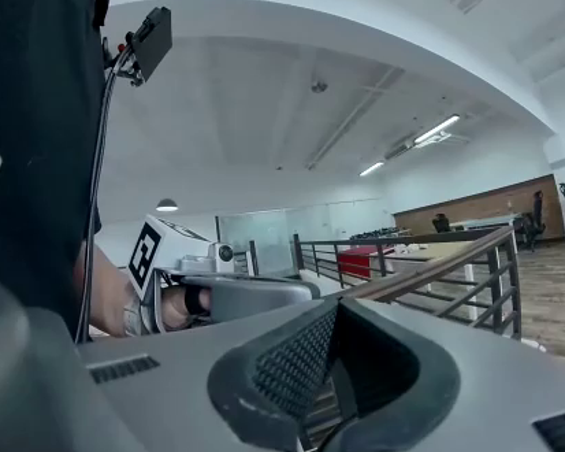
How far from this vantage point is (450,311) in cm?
67.0

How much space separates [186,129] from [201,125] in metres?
0.36

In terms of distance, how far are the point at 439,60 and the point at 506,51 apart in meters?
2.85

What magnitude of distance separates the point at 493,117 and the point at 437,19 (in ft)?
12.45

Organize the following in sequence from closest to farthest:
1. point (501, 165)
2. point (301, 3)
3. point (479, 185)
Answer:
point (301, 3)
point (501, 165)
point (479, 185)

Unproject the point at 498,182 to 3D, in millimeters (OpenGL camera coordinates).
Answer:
(4650, 805, -2872)

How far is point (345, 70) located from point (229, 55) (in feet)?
5.60

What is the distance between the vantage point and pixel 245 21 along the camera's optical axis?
686mm

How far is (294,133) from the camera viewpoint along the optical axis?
14.470ft

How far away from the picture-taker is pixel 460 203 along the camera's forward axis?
13.279 feet

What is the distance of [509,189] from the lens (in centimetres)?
265.9

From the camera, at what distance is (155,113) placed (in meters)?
3.29

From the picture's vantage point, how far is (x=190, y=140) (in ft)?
14.44

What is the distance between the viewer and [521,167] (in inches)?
89.10

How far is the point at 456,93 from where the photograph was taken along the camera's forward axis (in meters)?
2.43

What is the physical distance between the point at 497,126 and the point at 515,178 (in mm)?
1251

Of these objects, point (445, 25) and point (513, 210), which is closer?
point (445, 25)

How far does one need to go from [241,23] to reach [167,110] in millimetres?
3345

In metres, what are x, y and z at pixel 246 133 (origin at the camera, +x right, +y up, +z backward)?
(-0.838, 1.960, -4.300)

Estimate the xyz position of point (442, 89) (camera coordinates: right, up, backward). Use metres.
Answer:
(2.720, 2.403, -2.419)

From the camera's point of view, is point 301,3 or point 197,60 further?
point 197,60

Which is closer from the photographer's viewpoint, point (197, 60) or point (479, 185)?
point (197, 60)

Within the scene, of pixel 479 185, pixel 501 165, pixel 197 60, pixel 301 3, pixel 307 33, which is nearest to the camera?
pixel 301 3
